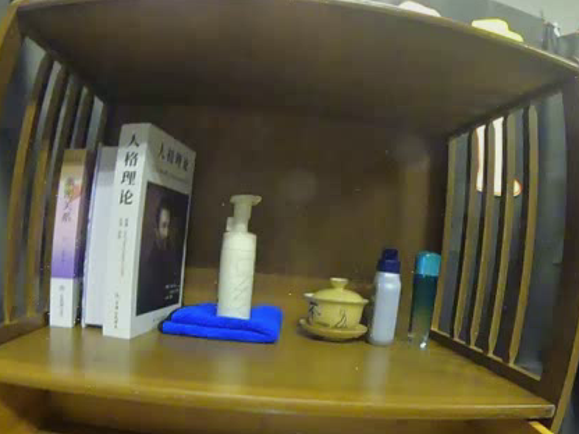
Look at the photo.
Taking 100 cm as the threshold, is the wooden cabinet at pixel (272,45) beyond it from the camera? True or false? False
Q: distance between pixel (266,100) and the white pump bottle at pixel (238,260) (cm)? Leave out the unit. 27.5
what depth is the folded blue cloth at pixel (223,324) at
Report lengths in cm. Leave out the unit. 49.7
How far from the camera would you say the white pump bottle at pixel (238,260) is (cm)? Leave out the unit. 55.8
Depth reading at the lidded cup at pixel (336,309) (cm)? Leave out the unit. 53.7
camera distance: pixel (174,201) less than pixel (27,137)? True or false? False
